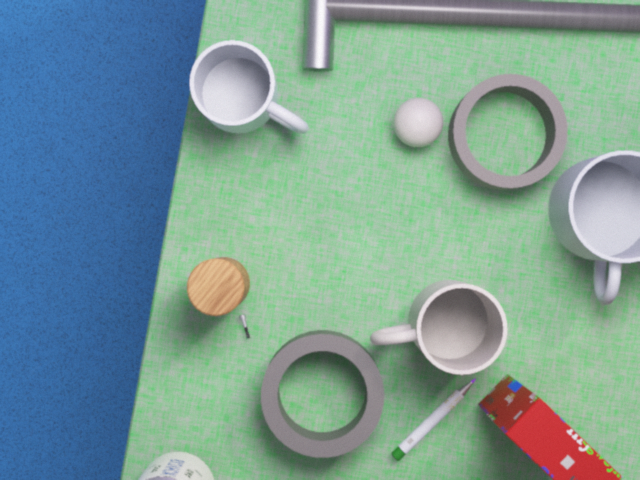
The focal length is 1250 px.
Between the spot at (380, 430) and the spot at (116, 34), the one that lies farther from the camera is the spot at (116, 34).
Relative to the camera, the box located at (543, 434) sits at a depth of 93.6 centimetres.
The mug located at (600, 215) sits 109.8 centimetres from the camera.
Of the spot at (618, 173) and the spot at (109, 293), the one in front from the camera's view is the spot at (618, 173).
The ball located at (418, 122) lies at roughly 105.9 centimetres from the camera.
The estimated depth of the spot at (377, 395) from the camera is 105.5 centimetres.
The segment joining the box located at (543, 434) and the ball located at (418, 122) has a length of 28.7 centimetres.
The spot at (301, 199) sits 110.2 centimetres from the camera.
